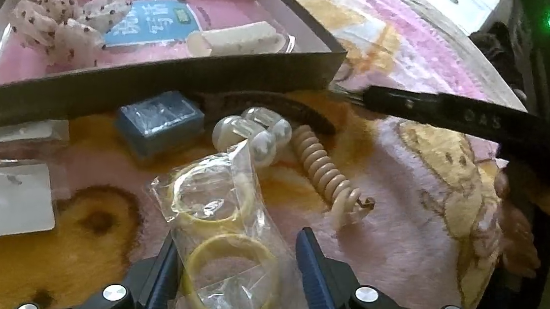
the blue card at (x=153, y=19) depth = 10.1 inches.
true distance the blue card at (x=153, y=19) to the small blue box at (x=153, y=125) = 6.3 inches.
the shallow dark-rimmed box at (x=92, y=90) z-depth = 6.5 inches.
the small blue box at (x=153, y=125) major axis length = 1.8 inches.
